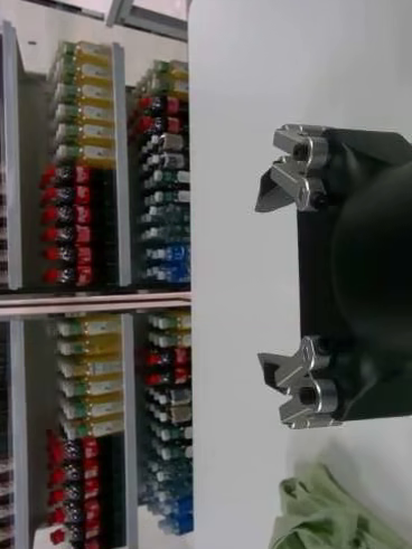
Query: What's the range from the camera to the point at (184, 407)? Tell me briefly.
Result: The point at (184, 407) sits about 1.41 metres away.
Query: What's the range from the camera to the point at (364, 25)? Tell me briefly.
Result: 0.26 metres or so.
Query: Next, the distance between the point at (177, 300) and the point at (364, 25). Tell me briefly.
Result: Straight line: 1.07 metres.
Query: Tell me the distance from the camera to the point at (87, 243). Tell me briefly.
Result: Somewhere near 1.31 metres.
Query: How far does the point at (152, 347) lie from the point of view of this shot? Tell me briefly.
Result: Maybe 1.48 metres.
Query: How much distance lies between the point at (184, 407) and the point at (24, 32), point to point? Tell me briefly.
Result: The distance is about 1.50 metres.
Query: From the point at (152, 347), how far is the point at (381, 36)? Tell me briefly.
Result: approx 1.36 metres
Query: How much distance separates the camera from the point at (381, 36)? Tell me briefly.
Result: Maybe 0.24 metres.
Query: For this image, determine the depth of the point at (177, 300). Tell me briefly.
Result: Approximately 1.28 metres.
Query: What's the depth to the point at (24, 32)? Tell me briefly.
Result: 1.31 metres from the camera.
